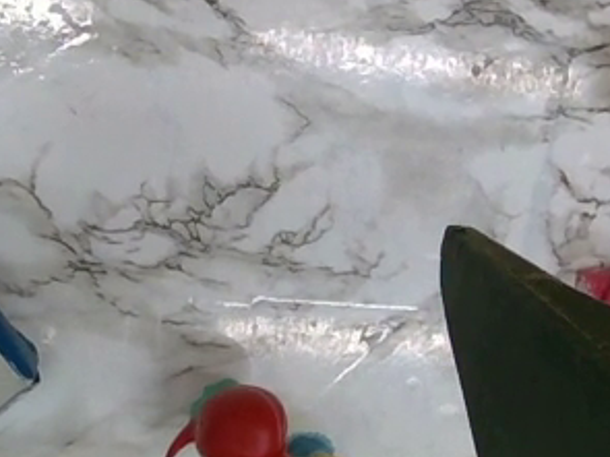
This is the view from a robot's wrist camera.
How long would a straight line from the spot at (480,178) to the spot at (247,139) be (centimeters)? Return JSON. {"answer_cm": 10.5}
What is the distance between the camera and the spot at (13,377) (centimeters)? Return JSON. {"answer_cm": 27.8}
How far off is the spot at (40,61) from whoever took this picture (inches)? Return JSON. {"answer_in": 11.4}
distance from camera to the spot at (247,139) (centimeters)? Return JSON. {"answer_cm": 32.0}
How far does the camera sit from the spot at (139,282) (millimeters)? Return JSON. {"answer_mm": 318}
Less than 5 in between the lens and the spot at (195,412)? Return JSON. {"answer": false}
